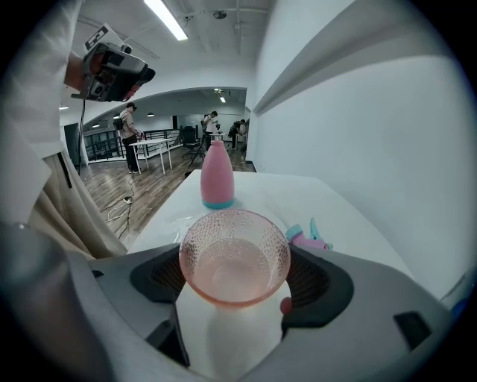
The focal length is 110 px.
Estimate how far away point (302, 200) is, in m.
0.324
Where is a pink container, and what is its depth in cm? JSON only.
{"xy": [218, 177], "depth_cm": 23.9}
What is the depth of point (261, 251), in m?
0.083
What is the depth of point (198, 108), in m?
4.493
